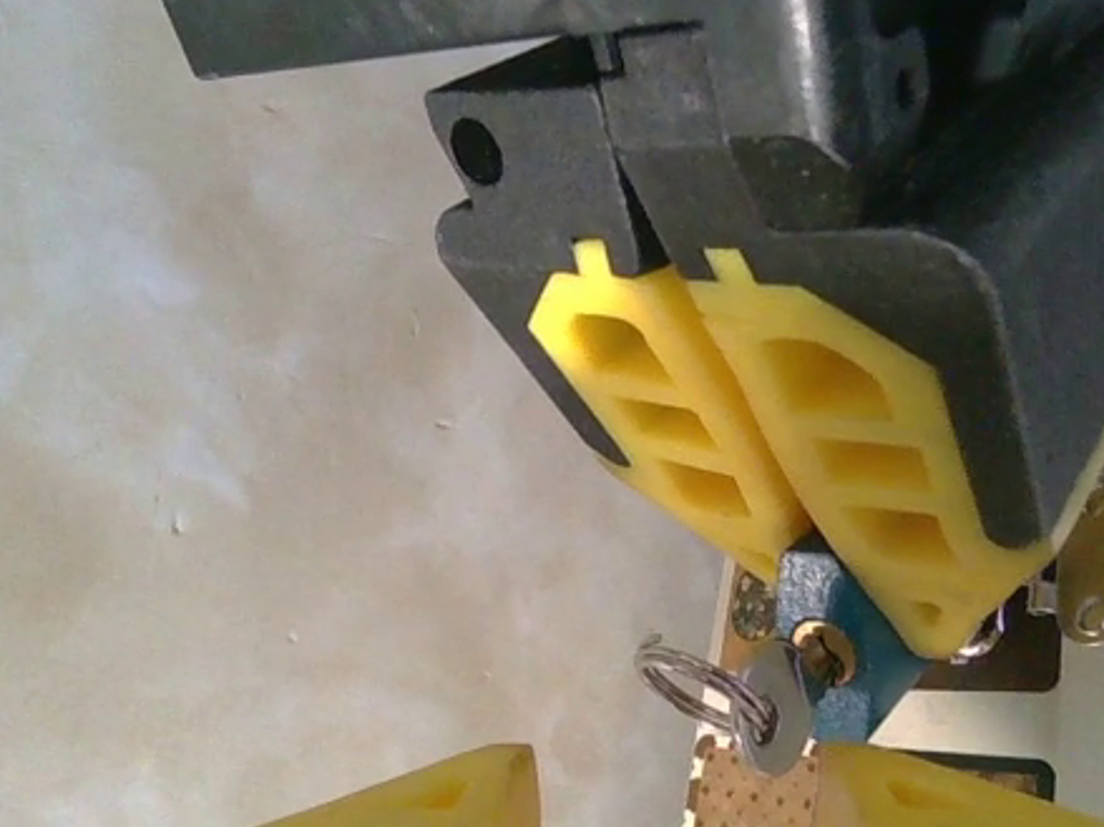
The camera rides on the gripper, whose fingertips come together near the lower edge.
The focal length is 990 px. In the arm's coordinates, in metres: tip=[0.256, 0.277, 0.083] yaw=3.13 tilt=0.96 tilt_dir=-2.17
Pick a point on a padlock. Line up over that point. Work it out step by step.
Padlock: pixel (851, 632)
Where the gripper would land: (370, 769)
Offset right in the picture ≈ 0.023 m
Offset up in the picture ≈ 0.016 m
Picture right, in the arm's axes = (cos(yaw), sin(yaw)) = (cos(3.13), sin(3.13)) = (-1.000, 0.012)
Picture up, in the arm's axes = (-sin(yaw), cos(yaw)) = (-0.012, -1.000)
Move = offset right · picture right + offset up · picture up = 0.023 · (-1.000, 0.012) + 0.016 · (-0.012, -1.000) = (-0.023, -0.016) m
New position = tip + move = (0.256, 0.277) + (-0.023, -0.016) = (0.233, 0.261) m
Distance to move = √((-0.023)² + (-0.016)²) = 0.028 m
Lined up to begin with (within 0.02 m)? 0.028 ≥ 0.02, so no
